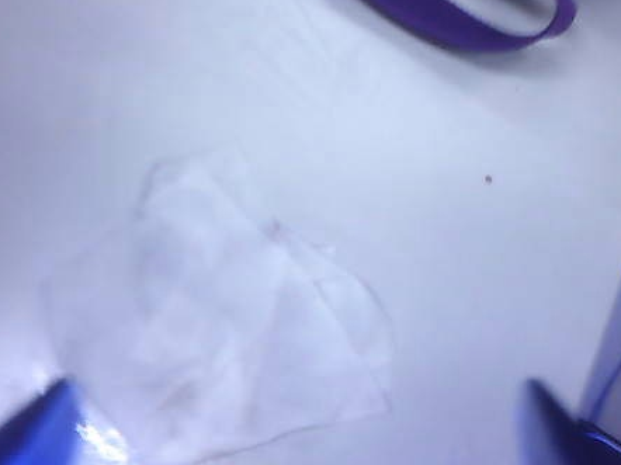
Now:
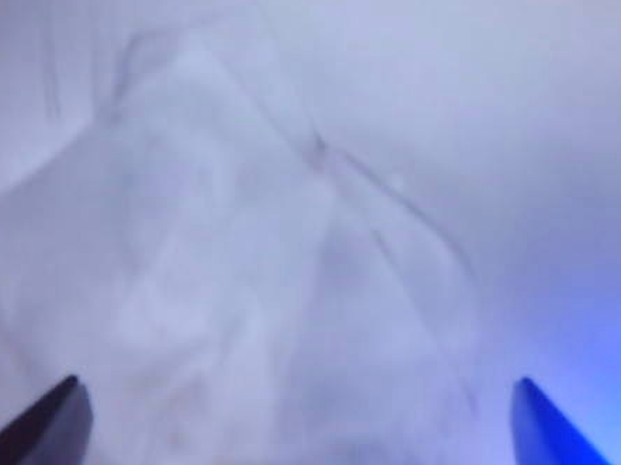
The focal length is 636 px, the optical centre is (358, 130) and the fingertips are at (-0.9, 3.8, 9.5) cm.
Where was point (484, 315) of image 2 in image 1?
[394, 339]
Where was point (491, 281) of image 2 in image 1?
[399, 315]
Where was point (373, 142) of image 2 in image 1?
[314, 225]
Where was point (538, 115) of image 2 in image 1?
[425, 203]
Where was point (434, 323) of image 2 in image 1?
[359, 346]
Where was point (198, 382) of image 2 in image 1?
[190, 386]
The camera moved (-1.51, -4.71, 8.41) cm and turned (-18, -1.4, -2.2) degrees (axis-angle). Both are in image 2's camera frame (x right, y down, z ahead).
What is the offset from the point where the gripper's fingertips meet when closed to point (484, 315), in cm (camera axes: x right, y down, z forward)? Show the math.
Match in image 1: (394, 339)
Lens distortion: small
Corrected for the turn = (394, 339) rotated by (18, 1.4, 2.2) degrees = (404, 134)
Parallax in y = 134 − 315 = -181 px
Pixels from centre = 134 − 130 = 4 px
Depth = (focal length × move down − pixels from centre × move ahead) / parallax = (636 × (-4.71) − 4 × 8.41) / (-181) = (-2995.56 − 33.64) / (-181) = -3029.2 / (-181) = 16.7 cm
Right of the camera = (x − centre x) × depth / focal length = (484 − 358) × 16.7 / 636 = 3.3 cm
Down from the camera = (y − centre y) × depth / focal length = (315 − 130) × 16.7 / 636 = 4.9 cm
From the fingertips = (right, down, depth) − fingertips = (3.3, 4.9, 16.7) − (-0.9, 3.8, 9.5) = (4.2, 1.1, 7.2) cm
If I closed now, would that point be between the fingertips? no
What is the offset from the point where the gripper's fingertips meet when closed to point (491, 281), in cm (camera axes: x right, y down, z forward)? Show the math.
Match in image 1: (399, 315)
Lens distortion: small
Corrected for the turn = (399, 315) rotated by (18, 1.4, 2.2) degrees = (410, 112)
Parallax in y = 112 − 281 = -169 px
Pixels from centre = 112 − 130 = -18 px
Depth = (focal length × move down − pixels from centre × move ahead) / parallax = (636 × (-4.71) − (-18) × 8.41) / (-169) = (-2995.56 − (-151.38)) / (-169) = -2844.18 / (-169) = 16.8 cm
Right of the camera = (x − centre x) × depth / focal length = (491 − 358) × 16.8 / 636 = 3.5 cm
Down from the camera = (y − centre y) × depth / focal length = (281 − 130) × 16.8 / 636 = 4.0 cm
From the fingertips = (right, down, depth) − fingertips = (3.5, 4.0, 16.8) − (-0.9, 3.8, 9.5) = (4.4, 0.2, 7.3) cm
If I closed now, would that point be between the fingertips? no
